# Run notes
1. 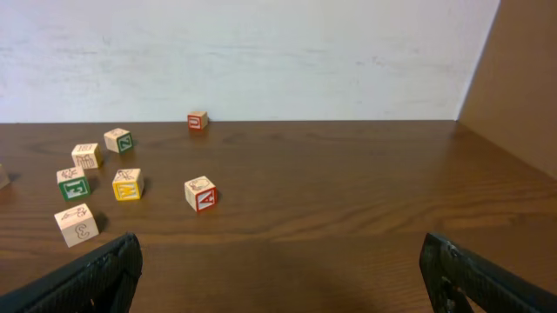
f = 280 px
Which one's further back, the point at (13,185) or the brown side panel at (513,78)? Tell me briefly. Farther: the brown side panel at (513,78)
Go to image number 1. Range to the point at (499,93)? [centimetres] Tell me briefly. 57.5cm from the camera.
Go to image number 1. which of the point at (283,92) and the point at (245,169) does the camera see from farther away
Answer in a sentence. The point at (283,92) is further away.
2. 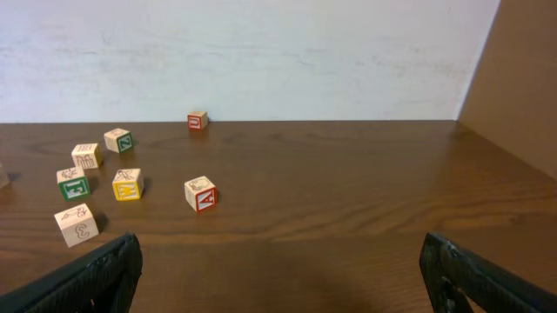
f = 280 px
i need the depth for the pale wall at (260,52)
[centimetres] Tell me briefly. Maybe 55.4cm.
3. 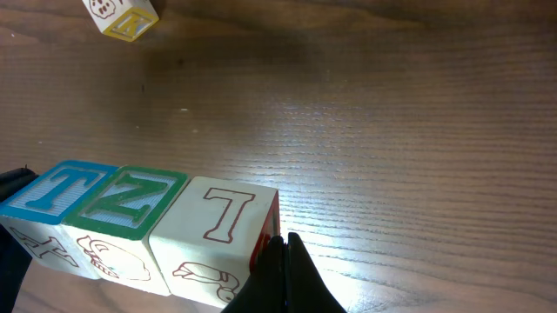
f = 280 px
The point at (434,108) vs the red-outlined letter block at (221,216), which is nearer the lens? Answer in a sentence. That's the red-outlined letter block at (221,216).
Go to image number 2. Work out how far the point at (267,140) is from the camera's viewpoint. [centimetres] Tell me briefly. Roughly 54.1cm from the viewpoint.
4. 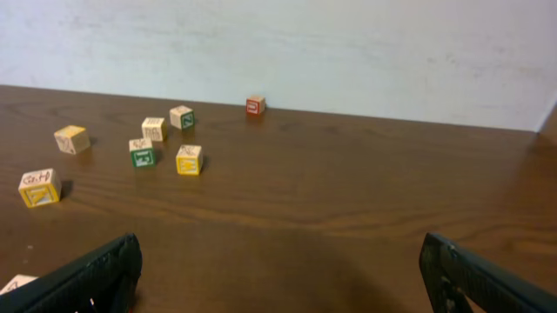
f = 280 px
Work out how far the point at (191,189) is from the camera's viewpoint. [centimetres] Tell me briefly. Looks like 36.9cm.
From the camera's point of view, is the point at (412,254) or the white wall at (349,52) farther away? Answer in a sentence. The white wall at (349,52) is further away.
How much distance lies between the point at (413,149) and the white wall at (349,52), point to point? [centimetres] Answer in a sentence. My estimate is 22.1cm.
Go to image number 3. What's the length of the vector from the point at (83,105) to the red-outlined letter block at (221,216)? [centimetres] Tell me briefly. Roughly 21.3cm in a straight line.
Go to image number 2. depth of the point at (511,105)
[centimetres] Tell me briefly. Approximately 55.0cm.
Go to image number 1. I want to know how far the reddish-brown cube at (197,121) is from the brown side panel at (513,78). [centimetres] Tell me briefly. 62.3cm or so.
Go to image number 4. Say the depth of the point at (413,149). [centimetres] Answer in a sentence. It's 50.2cm away.
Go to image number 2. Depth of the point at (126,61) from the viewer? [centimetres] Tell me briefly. About 52.7cm from the camera.
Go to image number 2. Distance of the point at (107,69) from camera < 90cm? Yes
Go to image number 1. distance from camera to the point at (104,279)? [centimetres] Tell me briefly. Roughly 7.5cm from the viewpoint.
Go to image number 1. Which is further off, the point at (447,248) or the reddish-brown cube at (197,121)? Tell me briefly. Looks like the reddish-brown cube at (197,121).
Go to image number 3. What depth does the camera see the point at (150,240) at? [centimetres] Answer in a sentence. It's roughly 7.8cm from the lens.
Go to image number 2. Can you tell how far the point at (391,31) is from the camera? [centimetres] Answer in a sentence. I'd estimate 56.9cm.
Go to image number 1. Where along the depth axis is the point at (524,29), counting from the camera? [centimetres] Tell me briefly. 52.3cm from the camera.
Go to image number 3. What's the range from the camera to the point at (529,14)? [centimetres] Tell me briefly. Around 15.7cm.
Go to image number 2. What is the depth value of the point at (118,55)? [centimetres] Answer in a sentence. Its depth is about 51.9cm.
